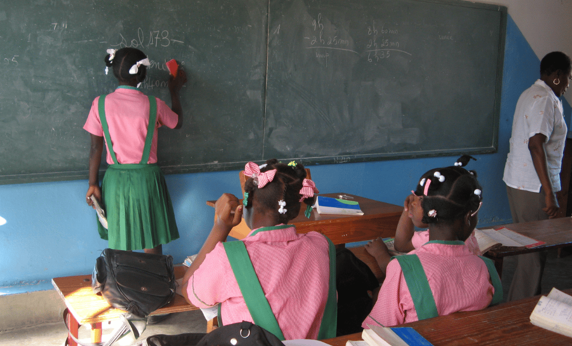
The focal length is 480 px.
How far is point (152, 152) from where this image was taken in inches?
109

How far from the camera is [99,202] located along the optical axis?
2.77 meters

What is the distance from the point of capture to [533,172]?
2.96m

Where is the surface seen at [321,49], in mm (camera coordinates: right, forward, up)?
(267, 3629, 925)

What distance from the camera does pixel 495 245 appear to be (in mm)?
2169

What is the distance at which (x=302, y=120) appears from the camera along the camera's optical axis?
3658 mm

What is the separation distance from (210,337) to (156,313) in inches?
39.1

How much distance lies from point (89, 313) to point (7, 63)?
1582 mm

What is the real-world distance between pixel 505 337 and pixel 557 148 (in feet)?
7.24

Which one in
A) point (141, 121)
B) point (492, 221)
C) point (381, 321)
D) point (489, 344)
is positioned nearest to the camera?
point (489, 344)

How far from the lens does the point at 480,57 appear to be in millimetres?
4399

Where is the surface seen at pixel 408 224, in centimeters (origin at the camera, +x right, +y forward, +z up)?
(54, 214, -23)

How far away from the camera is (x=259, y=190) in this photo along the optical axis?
152 centimetres

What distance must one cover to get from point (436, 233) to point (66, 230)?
2287mm

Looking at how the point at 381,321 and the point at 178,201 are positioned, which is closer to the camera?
the point at 381,321

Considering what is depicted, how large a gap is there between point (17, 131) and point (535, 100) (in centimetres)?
304

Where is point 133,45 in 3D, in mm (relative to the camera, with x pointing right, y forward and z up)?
(-923, 2919, 768)

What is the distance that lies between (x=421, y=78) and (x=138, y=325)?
10.4 ft

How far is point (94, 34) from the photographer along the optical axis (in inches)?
110

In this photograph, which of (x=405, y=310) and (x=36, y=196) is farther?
(x=36, y=196)

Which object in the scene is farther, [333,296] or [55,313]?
[55,313]

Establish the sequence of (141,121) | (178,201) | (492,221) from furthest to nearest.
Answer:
(492,221), (178,201), (141,121)

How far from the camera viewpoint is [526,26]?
4582mm
